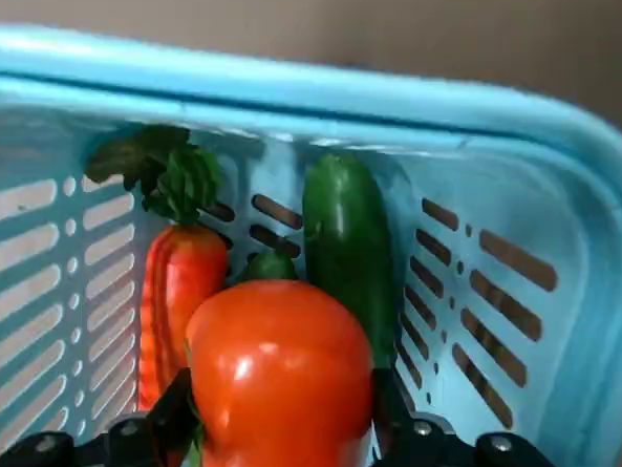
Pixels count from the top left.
[request] So how far is the point at x=362, y=156 from the green cucumber near x=347, y=249? I need it in centimetres. Tell me briefly.
[reply] Around 5.0 centimeters, point to point.
[request] what is distance between the point at x=118, y=51 and the tomato near x=278, y=368
I need it in centimetres. Answer in a sentence.
[reply] I get 8.4 centimeters.
[request] Now determine: the green cucumber near x=347, y=249 or the tomato near x=278, y=368, which is farther from the camera? Answer in a sentence.
[reply] The green cucumber is the farther one.
[request] Work out whether the carrot near x=177, y=290 or the point at x=607, y=128 is the more distant one. Answer in a sentence.
[reply] The carrot near x=177, y=290 is the farther one.
[request] Need the closer of the point at x=250, y=377 and the basket near x=288, y=80 to the camera. Answer in a sentence.
[reply] Pretty sure it's the basket near x=288, y=80.
[request] Which is the more faraway one, the point at x=362, y=156 or the point at x=142, y=446? Answer in a sentence.
[reply] The point at x=362, y=156 is deeper.
[request] Does the camera see the point at x=118, y=51 at a greater distance than the point at x=502, y=439?
[reply] no
[request] what is distance between the point at x=561, y=216 and the basket near x=288, y=80
I need it in centimetres. Answer in a sentence.
[reply] That's roughly 8.0 centimeters.
